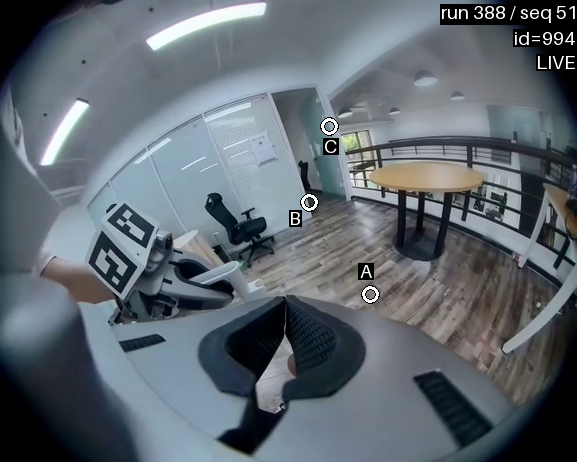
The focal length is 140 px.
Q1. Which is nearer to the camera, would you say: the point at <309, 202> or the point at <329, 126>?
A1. The point at <329, 126>.

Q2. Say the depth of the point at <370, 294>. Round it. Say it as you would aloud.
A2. Ninety-two centimetres.

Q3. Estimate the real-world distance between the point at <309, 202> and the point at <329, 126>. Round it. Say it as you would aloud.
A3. One hundred eighty centimetres.

